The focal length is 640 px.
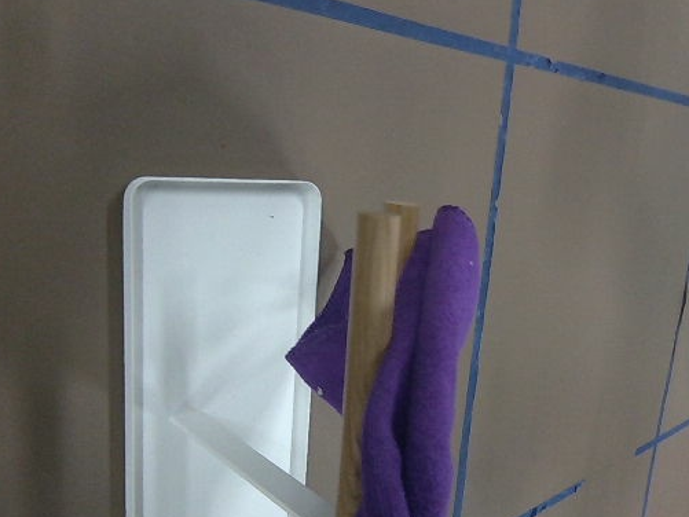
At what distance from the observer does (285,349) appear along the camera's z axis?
0.37 m

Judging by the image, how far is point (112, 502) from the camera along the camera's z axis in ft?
1.03

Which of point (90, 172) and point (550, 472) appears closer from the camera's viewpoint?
point (90, 172)

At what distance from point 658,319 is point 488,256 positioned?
34.8 cm

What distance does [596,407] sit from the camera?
2.142 ft

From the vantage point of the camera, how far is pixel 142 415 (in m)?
0.31

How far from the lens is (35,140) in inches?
10.42

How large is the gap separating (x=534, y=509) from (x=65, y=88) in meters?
0.55

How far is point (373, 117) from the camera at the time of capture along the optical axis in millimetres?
381

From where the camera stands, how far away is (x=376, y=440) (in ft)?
0.53

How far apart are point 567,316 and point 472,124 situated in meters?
0.23

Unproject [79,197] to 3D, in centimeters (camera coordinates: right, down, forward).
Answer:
(-11.4, -2.6, 27.9)

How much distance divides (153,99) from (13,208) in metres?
0.08

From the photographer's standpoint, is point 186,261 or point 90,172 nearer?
point 90,172

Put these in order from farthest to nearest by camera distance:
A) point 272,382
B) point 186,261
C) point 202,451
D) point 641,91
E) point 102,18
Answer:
point 641,91 > point 272,382 > point 202,451 > point 186,261 > point 102,18

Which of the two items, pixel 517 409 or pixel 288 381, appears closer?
pixel 288 381

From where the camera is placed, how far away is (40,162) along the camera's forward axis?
267 millimetres

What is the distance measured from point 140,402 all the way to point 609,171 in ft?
1.50

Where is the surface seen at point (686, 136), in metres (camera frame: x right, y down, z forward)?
(0.362, -0.129, 0.672)

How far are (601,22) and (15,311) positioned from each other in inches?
18.88

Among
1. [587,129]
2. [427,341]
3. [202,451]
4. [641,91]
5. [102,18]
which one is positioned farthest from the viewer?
[641,91]

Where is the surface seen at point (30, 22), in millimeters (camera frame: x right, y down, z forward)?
(-122, -92, 256)

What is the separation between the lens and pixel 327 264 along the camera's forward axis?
378 millimetres
